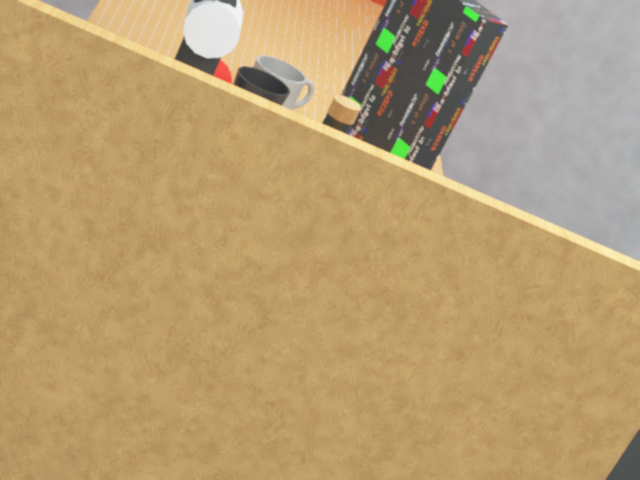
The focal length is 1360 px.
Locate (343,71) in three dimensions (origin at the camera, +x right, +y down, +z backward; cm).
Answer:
(4.3, -31.2, -252.2)

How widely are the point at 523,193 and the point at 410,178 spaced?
121.73 inches

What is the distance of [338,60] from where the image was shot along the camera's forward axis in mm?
2566

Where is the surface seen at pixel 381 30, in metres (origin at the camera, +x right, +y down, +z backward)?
(0.097, -0.330, -2.151)

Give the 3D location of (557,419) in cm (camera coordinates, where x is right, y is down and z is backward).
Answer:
(21.4, 16.2, -122.7)

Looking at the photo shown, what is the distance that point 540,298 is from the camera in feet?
3.854

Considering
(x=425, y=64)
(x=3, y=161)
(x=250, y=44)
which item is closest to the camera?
(x=3, y=161)

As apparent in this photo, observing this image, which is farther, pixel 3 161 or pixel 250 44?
pixel 250 44

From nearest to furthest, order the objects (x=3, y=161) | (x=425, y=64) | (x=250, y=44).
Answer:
(x=3, y=161)
(x=425, y=64)
(x=250, y=44)

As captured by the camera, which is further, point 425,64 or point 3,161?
point 425,64

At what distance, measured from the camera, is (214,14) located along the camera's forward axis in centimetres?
184.7

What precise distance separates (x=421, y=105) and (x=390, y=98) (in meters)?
0.065

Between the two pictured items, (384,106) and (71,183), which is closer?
(71,183)

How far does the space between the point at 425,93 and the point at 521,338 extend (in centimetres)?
94.9

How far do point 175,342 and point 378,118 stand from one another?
101.9cm

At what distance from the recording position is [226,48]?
1869mm

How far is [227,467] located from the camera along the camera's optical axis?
1.257 metres

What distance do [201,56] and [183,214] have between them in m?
0.777

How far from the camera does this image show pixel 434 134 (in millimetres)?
2099

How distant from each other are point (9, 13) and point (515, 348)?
51.3 cm

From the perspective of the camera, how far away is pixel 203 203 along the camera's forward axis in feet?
3.747

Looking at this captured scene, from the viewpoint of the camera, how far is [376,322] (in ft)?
3.897

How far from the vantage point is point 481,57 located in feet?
6.740
